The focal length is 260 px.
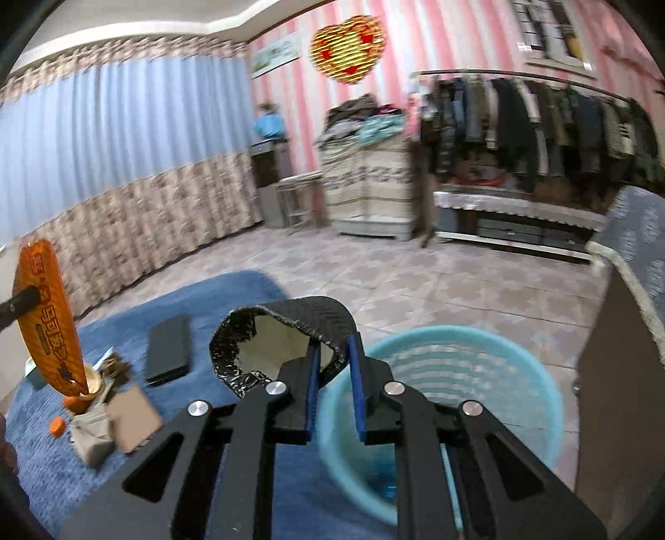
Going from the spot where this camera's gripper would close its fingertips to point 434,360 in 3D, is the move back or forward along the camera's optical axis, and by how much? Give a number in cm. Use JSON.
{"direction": "forward", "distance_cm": 18.7}

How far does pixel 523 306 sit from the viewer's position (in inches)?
40.24

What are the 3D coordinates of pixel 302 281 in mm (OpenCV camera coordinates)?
(-193, 54, 1610)

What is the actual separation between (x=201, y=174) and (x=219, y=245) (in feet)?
2.692

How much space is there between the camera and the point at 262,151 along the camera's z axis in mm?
2555

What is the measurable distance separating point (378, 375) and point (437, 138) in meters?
1.875

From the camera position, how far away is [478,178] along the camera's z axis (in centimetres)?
177.3

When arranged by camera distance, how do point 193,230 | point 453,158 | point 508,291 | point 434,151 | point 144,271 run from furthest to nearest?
1. point 193,230
2. point 144,271
3. point 434,151
4. point 453,158
5. point 508,291

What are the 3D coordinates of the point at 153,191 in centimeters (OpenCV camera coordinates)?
(-176.5, -79.7, 196.8)

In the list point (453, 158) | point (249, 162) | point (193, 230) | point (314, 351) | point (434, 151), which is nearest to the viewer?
point (314, 351)

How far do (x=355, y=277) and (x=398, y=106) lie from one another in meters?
1.596

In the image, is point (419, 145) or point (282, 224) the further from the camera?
point (282, 224)

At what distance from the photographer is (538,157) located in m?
1.078

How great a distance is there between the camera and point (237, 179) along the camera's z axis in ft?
8.882

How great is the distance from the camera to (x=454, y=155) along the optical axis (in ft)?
4.647

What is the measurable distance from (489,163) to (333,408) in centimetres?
215.1

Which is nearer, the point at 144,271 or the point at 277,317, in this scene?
the point at 277,317

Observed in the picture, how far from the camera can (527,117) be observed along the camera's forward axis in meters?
1.011

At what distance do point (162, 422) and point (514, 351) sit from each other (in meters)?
0.426

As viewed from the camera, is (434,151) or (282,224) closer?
(434,151)

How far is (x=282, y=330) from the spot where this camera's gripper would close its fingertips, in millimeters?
31

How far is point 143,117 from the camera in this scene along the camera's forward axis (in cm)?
162.6

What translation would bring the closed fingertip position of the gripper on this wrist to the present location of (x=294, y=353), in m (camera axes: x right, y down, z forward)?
(-0.023, 0.008, 0.006)

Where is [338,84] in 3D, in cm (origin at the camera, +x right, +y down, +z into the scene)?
(4.6, -187.1, 204.4)

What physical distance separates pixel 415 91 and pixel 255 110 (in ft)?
6.976

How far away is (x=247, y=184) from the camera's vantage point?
2.819m

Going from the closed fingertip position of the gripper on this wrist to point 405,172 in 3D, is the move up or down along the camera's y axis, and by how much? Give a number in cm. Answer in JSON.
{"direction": "up", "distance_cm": 77.4}
